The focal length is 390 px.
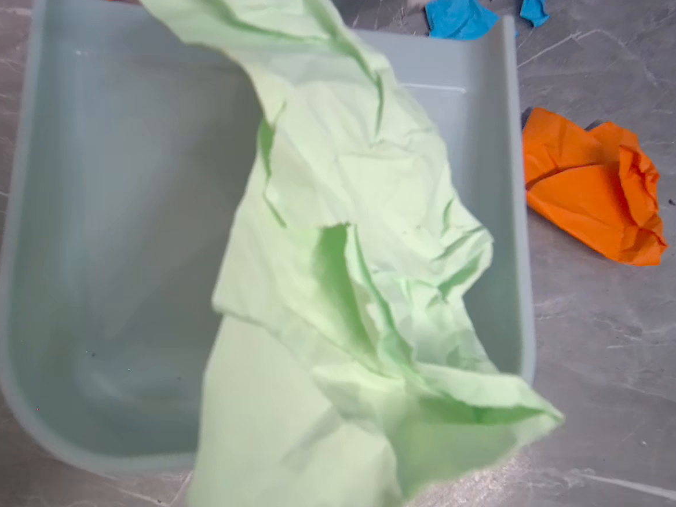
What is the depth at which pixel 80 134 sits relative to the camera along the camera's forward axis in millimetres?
99

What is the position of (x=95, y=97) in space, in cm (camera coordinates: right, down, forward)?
(-6.8, -4.1, 10.1)

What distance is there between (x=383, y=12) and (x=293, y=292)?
30.0cm

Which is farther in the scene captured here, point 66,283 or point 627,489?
point 627,489

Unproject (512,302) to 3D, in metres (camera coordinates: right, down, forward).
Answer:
(0.045, 0.012, 0.111)

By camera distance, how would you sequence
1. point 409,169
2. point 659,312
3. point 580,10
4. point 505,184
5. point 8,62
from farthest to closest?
point 580,10
point 659,312
point 8,62
point 505,184
point 409,169

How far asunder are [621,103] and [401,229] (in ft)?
1.05

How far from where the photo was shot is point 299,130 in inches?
3.16

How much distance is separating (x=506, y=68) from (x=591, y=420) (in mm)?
228

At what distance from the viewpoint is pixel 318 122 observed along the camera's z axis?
0.277 ft

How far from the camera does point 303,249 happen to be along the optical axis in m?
0.08

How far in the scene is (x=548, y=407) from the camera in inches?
2.98

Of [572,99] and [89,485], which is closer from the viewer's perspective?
[89,485]

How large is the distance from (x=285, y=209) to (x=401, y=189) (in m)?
0.03

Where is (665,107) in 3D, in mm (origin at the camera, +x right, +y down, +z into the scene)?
(238, -100, 338)

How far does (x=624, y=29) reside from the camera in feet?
1.15

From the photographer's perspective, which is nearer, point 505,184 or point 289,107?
point 289,107

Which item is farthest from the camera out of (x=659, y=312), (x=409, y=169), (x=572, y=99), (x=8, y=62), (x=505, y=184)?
(x=572, y=99)

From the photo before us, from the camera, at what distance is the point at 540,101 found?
318 millimetres

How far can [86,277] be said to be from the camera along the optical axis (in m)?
0.10

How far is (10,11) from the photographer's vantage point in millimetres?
254

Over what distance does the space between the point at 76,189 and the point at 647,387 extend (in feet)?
1.09

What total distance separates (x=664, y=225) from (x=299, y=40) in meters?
0.32
